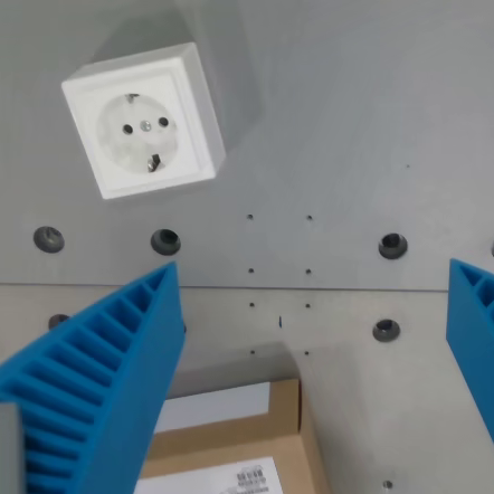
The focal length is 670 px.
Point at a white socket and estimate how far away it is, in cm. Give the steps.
Location: (141, 106)
Endpoints: (80, 137), (212, 107)
Size in pixels = √((212 − 80)² + (137 − 107)²) = 135 px
Actual size ≈ 7.0 cm
Distance = focal length × actual size / size in pixels = 670 × 7.0 / 135 = 34.7 cm
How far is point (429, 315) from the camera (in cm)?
44.1
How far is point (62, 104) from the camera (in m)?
0.38
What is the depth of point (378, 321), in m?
0.44
